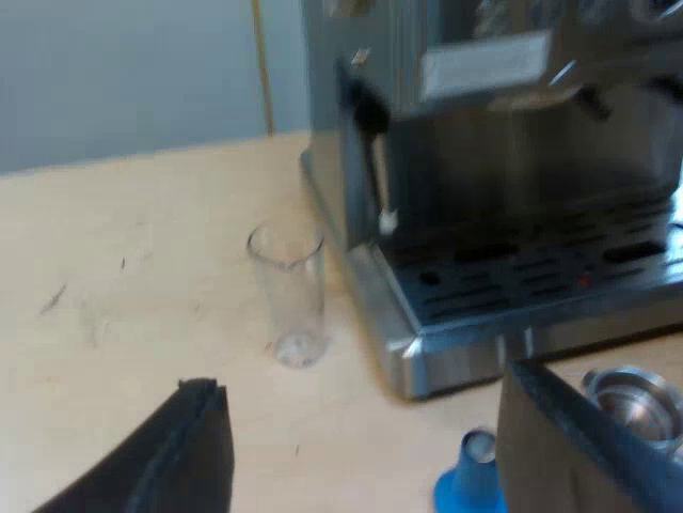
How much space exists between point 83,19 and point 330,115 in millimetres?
741

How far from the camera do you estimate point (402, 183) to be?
0.502m

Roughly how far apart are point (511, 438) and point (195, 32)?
3.708 feet

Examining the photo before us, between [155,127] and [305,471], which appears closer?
[305,471]

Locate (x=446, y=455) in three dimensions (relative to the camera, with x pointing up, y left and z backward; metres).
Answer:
(-0.123, -0.065, -0.437)

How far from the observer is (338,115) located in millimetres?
472

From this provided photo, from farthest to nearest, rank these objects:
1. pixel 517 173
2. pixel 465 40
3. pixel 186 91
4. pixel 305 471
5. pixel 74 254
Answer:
1. pixel 186 91
2. pixel 74 254
3. pixel 517 173
4. pixel 305 471
5. pixel 465 40

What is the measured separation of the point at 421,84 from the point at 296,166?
0.414 m

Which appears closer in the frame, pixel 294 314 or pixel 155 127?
pixel 294 314

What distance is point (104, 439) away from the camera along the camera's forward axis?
1.489ft

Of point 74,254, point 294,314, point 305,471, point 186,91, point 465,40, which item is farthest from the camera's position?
point 186,91

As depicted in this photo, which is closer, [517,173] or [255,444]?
[255,444]

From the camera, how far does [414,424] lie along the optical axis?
456 mm

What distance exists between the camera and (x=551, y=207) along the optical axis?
1.842ft

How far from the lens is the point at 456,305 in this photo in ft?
1.540

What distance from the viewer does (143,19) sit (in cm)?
107.6

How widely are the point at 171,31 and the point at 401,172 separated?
0.770m

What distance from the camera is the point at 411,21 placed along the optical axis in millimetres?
314

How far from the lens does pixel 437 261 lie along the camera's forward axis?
510mm

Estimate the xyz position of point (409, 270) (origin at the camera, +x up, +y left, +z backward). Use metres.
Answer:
(0.001, -0.046, -0.501)

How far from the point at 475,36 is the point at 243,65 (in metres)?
0.932

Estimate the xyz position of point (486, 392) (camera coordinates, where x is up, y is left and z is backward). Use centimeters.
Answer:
(-8.8, -10.0, -47.7)

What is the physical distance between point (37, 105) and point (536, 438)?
3.886 ft
